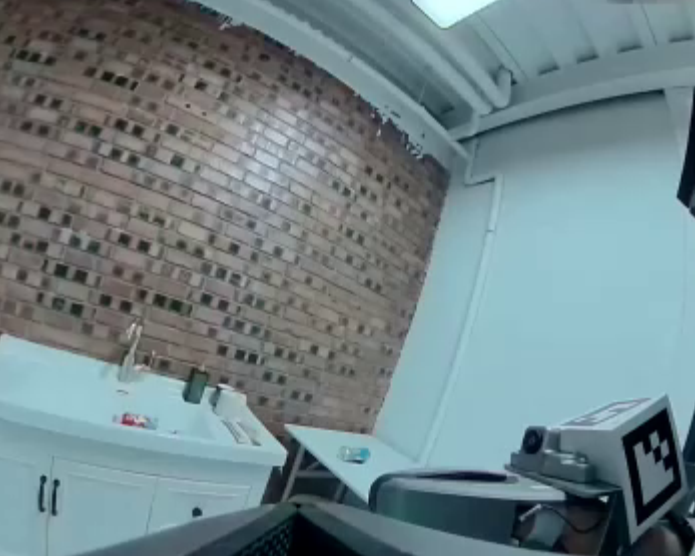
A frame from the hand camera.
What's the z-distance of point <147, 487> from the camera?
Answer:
Approx. 0.58 metres
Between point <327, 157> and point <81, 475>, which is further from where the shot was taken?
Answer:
Point <327, 157>
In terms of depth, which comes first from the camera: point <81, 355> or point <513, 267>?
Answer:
Point <81, 355>
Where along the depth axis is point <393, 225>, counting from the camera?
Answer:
Approx. 1.77 metres
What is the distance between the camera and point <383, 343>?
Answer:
Approx. 1.71 metres
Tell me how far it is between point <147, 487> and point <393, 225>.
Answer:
Approx. 1.67 metres
